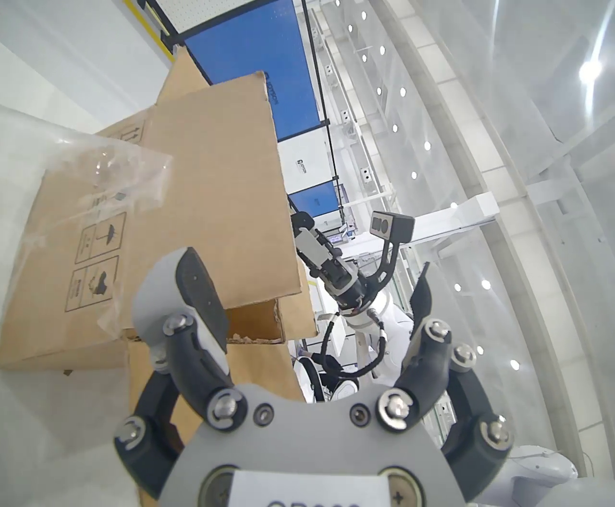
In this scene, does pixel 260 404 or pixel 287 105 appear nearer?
pixel 260 404

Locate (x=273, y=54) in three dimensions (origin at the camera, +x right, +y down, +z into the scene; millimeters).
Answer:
(-371, -1790, 1982)

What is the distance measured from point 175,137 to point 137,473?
239mm

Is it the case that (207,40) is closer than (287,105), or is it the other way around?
(207,40)

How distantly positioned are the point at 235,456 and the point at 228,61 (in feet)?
8.830

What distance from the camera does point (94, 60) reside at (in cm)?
105.6

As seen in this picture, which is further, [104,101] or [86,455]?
[104,101]

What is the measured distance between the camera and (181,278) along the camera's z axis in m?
0.085

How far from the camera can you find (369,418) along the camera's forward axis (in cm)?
6.0

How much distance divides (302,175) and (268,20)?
2.199 meters

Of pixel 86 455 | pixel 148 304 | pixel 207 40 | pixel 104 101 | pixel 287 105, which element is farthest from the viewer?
pixel 287 105

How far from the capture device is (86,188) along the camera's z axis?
20.3 centimetres

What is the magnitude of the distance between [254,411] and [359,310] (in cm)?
27.5

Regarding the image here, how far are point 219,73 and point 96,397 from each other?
2.635 meters

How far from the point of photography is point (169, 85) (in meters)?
0.246

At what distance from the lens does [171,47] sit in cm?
173.0

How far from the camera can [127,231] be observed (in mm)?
172

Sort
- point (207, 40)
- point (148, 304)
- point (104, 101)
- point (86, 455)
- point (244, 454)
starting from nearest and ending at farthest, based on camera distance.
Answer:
1. point (244, 454)
2. point (148, 304)
3. point (86, 455)
4. point (104, 101)
5. point (207, 40)

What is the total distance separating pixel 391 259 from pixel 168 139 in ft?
0.936

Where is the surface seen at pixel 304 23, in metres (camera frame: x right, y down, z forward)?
(-0.082, -1.931, 1.815)

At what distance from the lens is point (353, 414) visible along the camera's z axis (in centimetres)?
6.1

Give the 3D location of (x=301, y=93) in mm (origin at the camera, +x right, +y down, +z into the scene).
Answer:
(-142, -1722, 2422)

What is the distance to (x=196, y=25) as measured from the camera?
5.377 ft
